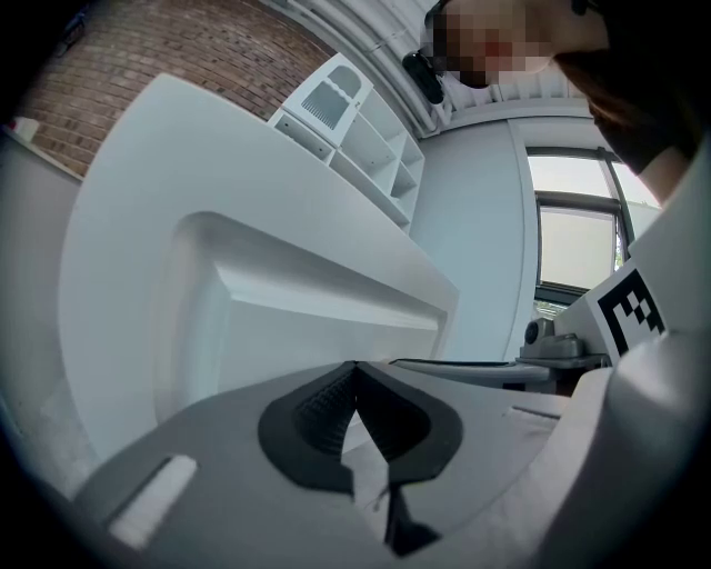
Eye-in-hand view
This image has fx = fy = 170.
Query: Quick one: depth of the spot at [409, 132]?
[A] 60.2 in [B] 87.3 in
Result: A
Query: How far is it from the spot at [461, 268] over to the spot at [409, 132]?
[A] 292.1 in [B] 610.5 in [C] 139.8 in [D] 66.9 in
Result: D
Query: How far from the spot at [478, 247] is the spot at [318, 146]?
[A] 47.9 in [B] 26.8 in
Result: A
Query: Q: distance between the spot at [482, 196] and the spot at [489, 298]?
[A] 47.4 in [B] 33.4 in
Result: B
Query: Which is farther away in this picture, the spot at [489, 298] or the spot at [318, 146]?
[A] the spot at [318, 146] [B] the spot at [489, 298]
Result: B
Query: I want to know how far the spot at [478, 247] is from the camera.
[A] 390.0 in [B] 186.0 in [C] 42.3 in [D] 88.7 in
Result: C
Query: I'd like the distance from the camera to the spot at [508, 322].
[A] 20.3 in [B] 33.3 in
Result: B
